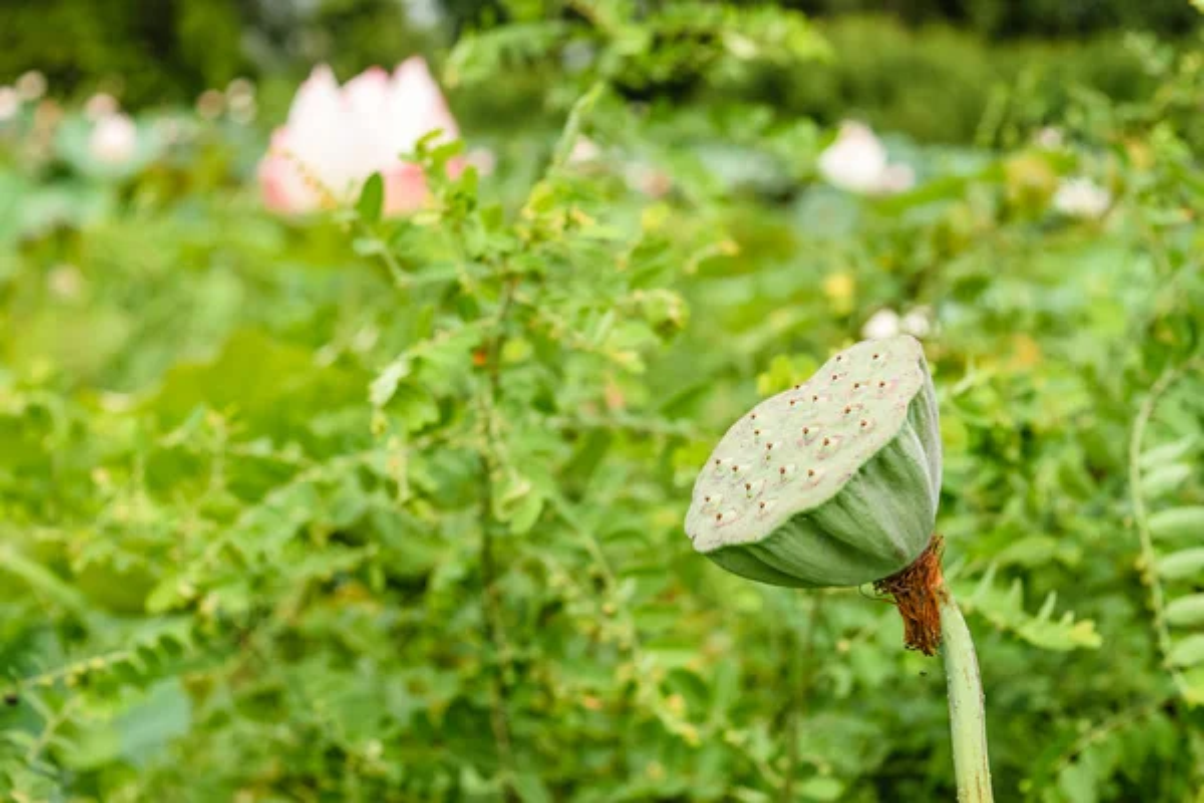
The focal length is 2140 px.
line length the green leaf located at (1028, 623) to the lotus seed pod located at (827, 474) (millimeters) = 268
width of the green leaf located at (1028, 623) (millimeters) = 21
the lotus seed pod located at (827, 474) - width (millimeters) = 85
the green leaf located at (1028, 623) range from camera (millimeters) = 884
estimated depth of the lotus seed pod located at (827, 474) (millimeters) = 648
